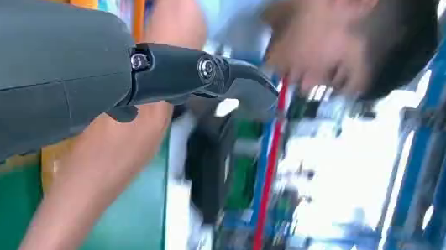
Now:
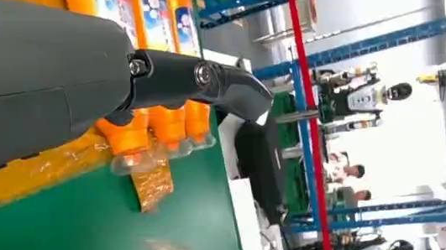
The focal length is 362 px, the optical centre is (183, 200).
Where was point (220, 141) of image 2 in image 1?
[171, 138]
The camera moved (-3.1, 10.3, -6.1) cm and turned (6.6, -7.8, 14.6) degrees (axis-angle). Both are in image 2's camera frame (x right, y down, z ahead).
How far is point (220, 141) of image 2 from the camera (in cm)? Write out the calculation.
Same point in image 1: (171, 138)
Lens distortion: small
With the camera's turn undone = (171, 138) rotated by (-6.6, 7.8, -14.6) degrees = (210, 179)
Disparity in y = 179 - 141 = 38 px
Pixels from centre = 179 - 200 = -21 px
Depth = (focal length * move down - pixels from centre * move ahead) / disparity = (362 * 10.3 - (-21) * (-6.1)) / 38 = (3728.6 - 128.1) / 38 = 3600.5 / 38 = 94.8 cm
